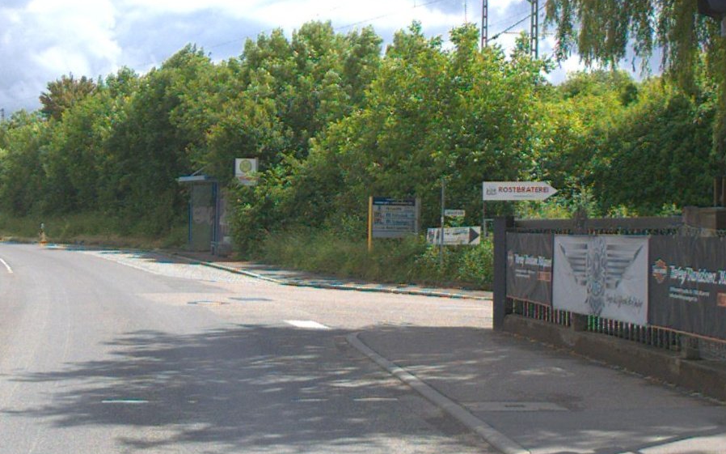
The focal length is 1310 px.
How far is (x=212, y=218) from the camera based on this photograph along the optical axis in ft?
171

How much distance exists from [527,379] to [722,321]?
1.83 metres

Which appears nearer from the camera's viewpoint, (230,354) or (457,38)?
(230,354)

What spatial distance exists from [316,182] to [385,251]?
9.36 meters

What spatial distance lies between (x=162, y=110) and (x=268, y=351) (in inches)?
1852

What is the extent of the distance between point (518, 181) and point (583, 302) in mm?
19956

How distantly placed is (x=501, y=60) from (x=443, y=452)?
30029mm

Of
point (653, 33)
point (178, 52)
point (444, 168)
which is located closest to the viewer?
point (653, 33)

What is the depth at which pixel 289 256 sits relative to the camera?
42.0m

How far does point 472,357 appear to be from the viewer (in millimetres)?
13682

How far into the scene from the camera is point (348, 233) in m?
39.0

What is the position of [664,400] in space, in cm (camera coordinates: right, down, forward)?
(236, 130, 1062)

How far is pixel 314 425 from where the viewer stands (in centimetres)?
963

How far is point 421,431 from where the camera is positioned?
368 inches

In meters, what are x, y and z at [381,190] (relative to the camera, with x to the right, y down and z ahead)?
(0.52, -1.01, 38.28)

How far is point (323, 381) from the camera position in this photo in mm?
11977

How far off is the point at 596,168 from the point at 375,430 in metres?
29.1

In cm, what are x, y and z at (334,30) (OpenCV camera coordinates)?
(-114, -744, 5202)

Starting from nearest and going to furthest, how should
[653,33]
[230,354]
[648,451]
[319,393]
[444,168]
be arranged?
[648,451], [319,393], [230,354], [653,33], [444,168]

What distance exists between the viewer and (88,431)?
9045mm

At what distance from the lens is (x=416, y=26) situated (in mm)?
36359

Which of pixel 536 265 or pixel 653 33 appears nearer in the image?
pixel 536 265
